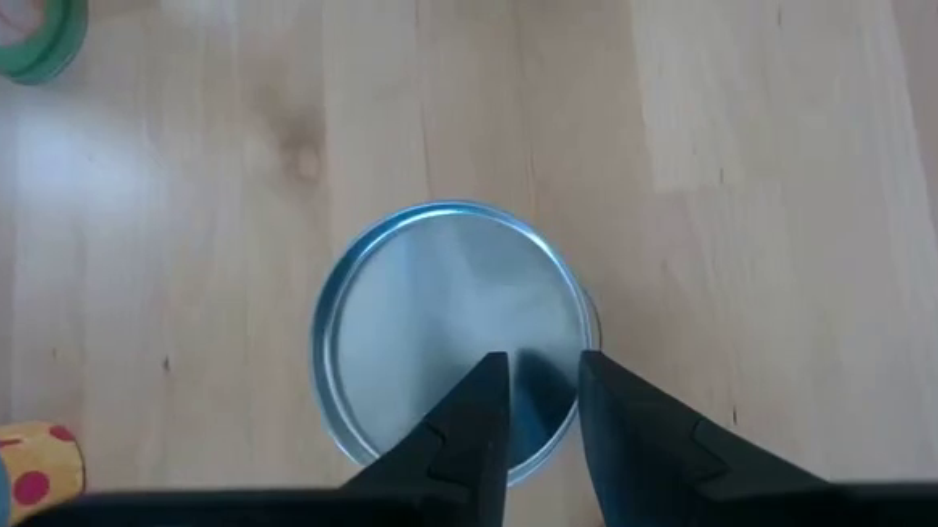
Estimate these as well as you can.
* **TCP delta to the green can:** 25 cm to the left, 9 cm up and 20 cm forward
